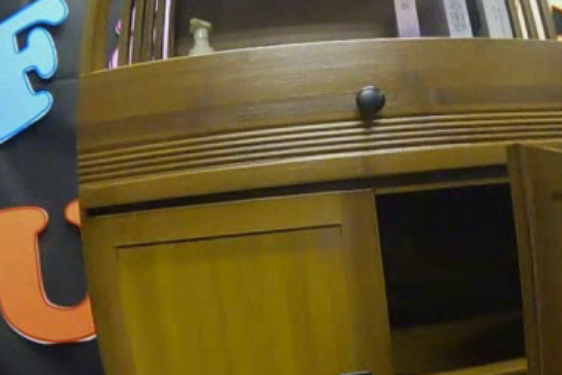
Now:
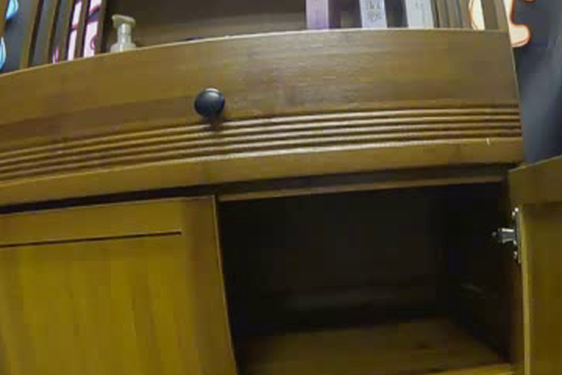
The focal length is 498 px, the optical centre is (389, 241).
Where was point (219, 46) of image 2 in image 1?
[361, 47]
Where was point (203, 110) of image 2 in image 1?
[363, 105]
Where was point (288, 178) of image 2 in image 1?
[441, 173]
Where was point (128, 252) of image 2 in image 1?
[284, 246]
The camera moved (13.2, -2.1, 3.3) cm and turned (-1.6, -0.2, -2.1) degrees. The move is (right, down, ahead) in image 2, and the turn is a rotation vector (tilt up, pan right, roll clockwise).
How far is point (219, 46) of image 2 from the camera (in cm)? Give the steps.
Same point in image 1: (361, 47)
Lens distortion: too large to triangulate
Depth by eye ≈ 38.2 cm
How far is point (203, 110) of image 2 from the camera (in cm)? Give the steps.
Same point in image 1: (363, 105)
Lens distortion: too large to triangulate
Depth by eye ≈ 36.7 cm
